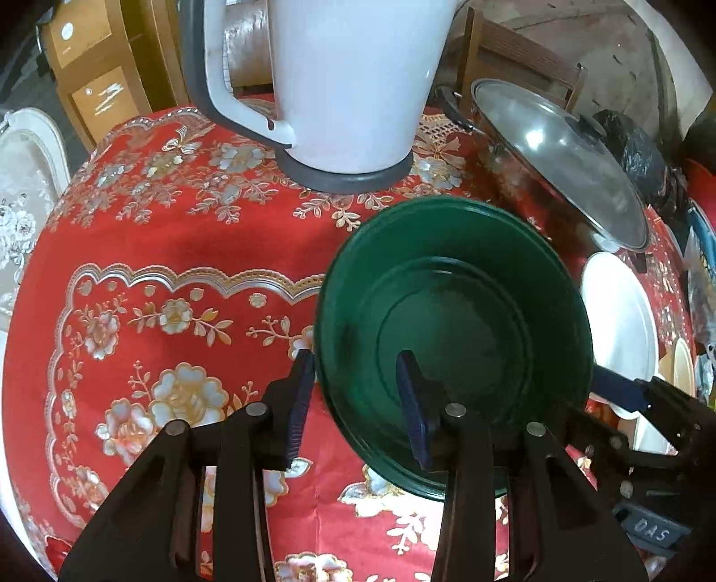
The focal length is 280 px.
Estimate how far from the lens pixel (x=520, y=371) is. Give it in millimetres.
169 millimetres from the camera.
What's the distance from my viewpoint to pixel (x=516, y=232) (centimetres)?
Pixel (x=516, y=232) sits about 16.2 centimetres away.
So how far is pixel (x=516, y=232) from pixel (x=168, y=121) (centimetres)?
Roughly 45.3 centimetres in a straight line.
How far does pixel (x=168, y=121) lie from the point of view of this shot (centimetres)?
Somewhere near 27.7 centimetres.
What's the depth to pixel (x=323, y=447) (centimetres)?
I'd say 15.3 centimetres.
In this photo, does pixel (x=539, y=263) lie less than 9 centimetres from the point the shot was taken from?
no
